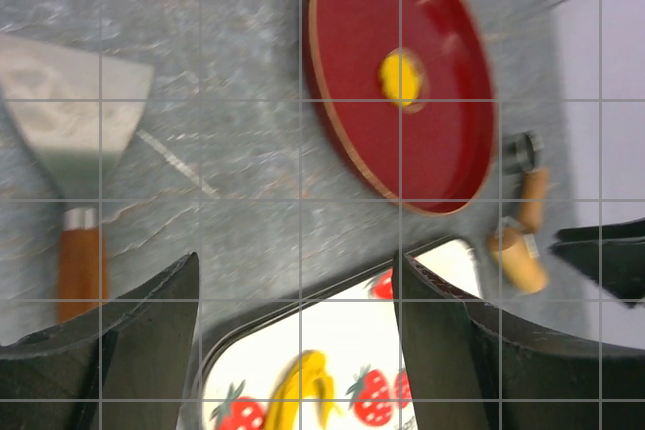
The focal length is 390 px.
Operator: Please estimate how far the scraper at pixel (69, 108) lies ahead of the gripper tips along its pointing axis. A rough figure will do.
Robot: approximately 11 cm
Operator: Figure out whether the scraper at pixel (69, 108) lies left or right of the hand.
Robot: left
